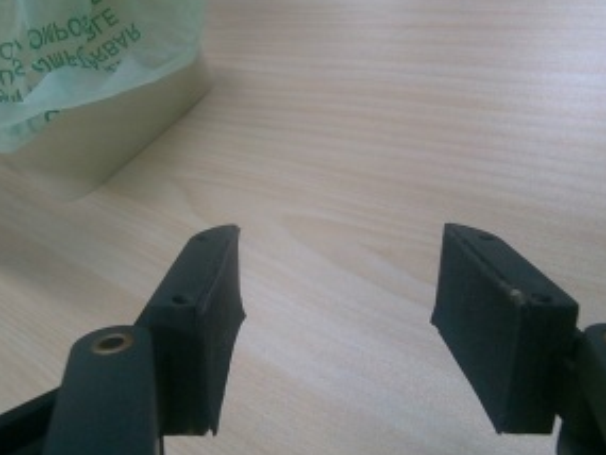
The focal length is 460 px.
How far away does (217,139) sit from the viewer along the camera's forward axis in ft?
0.925

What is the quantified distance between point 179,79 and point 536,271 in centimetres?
26.8

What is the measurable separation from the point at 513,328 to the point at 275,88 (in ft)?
0.830

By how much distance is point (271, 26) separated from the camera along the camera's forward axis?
354 millimetres

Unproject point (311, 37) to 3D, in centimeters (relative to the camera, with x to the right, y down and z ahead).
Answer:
(0.6, -13.4, 32.4)

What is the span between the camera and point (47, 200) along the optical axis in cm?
29.9

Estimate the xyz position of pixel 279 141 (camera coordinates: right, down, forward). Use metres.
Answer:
(-0.013, -0.049, 0.262)

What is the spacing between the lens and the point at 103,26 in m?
0.238

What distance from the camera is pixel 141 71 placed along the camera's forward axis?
0.782 feet

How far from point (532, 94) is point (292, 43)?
17.0 cm

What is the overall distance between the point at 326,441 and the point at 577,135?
0.538ft

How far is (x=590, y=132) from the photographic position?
0.200 m

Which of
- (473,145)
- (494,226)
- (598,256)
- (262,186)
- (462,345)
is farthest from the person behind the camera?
(262,186)

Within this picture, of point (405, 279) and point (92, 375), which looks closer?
point (92, 375)

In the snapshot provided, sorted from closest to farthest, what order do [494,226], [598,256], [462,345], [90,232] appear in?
[462,345] → [598,256] → [494,226] → [90,232]

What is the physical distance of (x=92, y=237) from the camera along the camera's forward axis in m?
0.261

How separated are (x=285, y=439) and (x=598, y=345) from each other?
0.383 ft

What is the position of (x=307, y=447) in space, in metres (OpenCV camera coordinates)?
(0.001, 0.074, 0.154)

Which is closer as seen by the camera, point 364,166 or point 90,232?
point 364,166

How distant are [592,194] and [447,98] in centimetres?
8.9

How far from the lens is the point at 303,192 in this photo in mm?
229

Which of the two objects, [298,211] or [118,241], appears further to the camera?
[118,241]

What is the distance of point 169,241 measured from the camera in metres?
0.238
